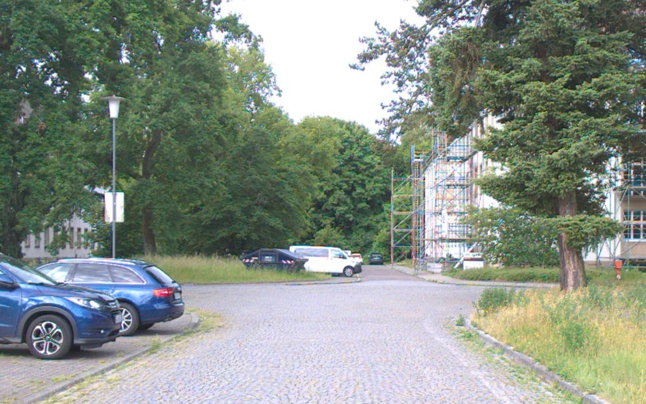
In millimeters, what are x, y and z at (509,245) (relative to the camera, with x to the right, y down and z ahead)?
(10430, 2310, 55298)

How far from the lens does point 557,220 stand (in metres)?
26.3

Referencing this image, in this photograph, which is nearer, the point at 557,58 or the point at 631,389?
the point at 631,389

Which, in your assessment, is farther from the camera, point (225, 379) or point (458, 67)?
point (458, 67)

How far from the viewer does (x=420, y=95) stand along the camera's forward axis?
30675 mm

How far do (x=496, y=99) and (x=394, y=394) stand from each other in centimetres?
1677

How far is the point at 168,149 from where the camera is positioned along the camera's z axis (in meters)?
67.2

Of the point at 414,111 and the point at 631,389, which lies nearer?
the point at 631,389

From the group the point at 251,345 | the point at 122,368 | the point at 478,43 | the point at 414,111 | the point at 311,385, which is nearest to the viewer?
the point at 311,385

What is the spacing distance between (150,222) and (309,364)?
194 ft

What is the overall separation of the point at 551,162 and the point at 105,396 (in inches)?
667

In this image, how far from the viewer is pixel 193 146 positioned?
69.2 m

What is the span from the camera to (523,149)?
27163 mm

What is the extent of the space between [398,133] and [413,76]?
182cm

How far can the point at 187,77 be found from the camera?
70.6 meters

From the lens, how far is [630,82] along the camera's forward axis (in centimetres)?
2628

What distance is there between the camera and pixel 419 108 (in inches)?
1201

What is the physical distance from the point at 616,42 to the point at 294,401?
64.4 ft

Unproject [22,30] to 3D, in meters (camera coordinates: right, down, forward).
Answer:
(-9.85, -5.34, 33.43)

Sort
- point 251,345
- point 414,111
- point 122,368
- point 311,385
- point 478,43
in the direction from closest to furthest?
1. point 311,385
2. point 122,368
3. point 251,345
4. point 478,43
5. point 414,111

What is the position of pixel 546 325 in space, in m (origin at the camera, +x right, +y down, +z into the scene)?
(4.02, 2.12, 17.68)

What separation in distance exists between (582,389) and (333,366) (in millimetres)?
4043

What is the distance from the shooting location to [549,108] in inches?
1023
